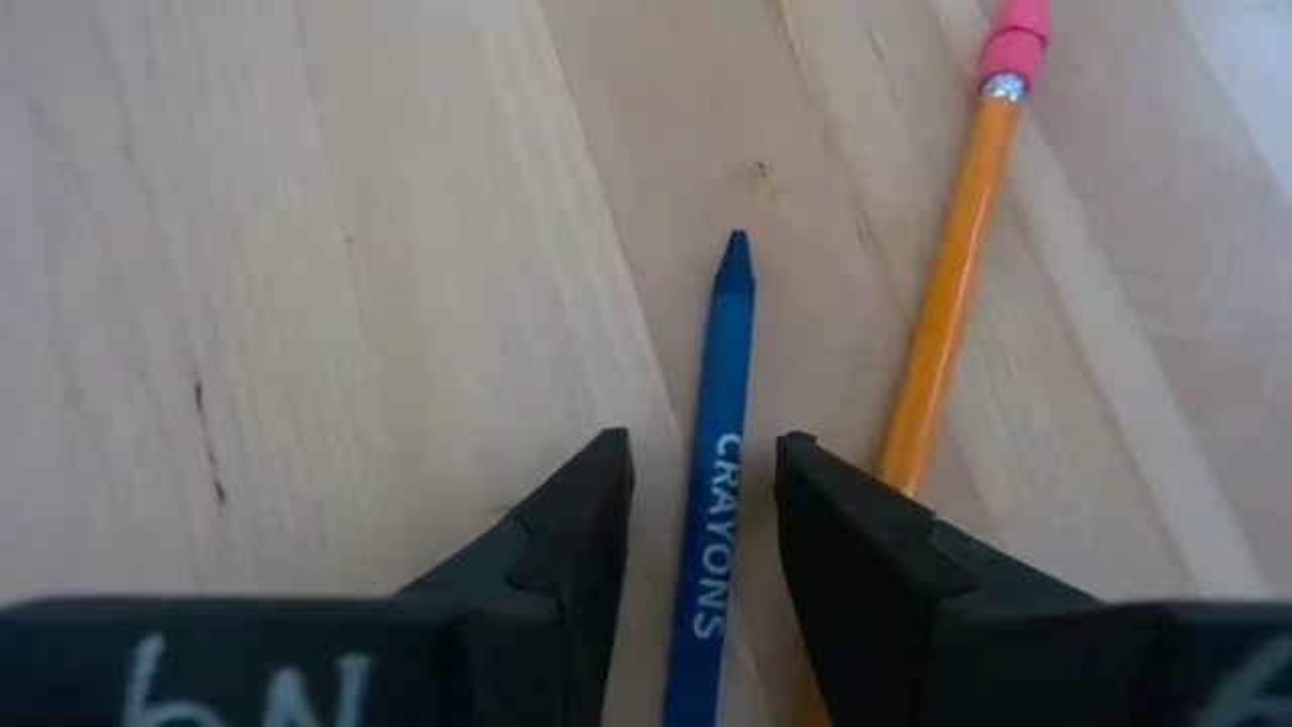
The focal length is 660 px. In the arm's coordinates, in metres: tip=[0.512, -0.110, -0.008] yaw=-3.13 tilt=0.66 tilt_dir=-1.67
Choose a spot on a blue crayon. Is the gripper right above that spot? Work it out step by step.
Blue crayon: pixel (711, 485)
Where the gripper would land: (713, 474)
Offset right in the picture ≈ 0.000 m
Offset up in the picture ≈ -0.002 m
Picture right, in the arm's axes = (cos(yaw), sin(yaw)) = (cos(-3.13), sin(-3.13)) = (-1.000, -0.012)
Picture up, in the arm's axes = (-sin(yaw), cos(yaw)) = (0.012, -1.000)
Move = offset right * picture right + offset up * picture up = 0.000 * (-1.000, -0.012) + (-0.002) * (0.012, -1.000) = (0.000, 0.002) m
New position = tip + move = (0.512, -0.110) + (0.000, 0.002) = (0.512, -0.108) m
Distance to move = sqrt(0.000^2 + 0.002^2) = 0.002 m
Lined up (within 0.02 m)? 0.002 < 0.02, so yes
